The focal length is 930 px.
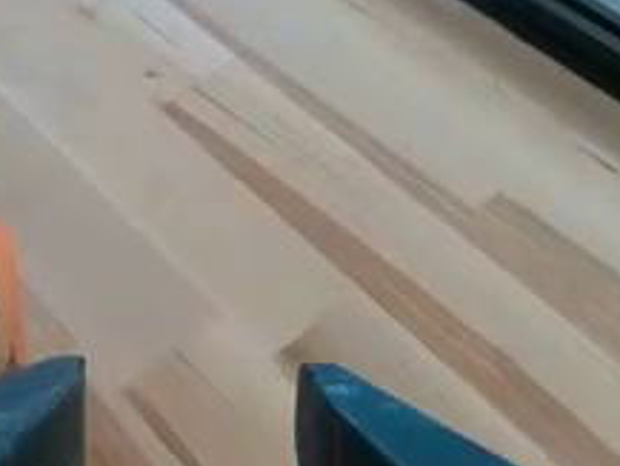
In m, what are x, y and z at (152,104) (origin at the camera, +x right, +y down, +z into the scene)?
(-0.065, -0.053, 0.377)

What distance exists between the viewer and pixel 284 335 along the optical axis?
0.324 m

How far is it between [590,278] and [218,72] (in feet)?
0.535

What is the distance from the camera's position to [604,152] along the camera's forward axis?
0.384 meters

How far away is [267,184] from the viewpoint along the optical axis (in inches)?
14.17

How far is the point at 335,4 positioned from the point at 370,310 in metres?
0.155

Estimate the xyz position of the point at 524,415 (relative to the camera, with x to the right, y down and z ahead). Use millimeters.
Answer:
(66, 59, 318)

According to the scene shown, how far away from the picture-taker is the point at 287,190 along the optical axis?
0.359m

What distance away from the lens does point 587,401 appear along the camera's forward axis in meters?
0.323

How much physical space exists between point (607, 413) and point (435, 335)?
5.7 cm

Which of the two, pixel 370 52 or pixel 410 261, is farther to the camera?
pixel 370 52

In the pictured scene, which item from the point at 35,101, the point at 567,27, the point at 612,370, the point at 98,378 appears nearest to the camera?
the point at 98,378

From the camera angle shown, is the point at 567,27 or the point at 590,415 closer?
the point at 590,415

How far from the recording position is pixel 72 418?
9.0 centimetres

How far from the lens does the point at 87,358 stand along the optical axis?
30.9 cm

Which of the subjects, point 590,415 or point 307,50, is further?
point 307,50

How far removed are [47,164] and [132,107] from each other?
44mm

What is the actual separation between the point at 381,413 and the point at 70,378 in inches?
1.28

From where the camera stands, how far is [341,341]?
0.325 m

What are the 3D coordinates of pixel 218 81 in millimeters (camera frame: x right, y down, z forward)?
(-39, -63, 388)

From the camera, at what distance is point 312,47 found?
0.404 metres

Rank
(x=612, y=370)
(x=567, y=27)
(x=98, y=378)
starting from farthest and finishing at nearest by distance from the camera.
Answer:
1. (x=567, y=27)
2. (x=612, y=370)
3. (x=98, y=378)

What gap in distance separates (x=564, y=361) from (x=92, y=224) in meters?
0.170
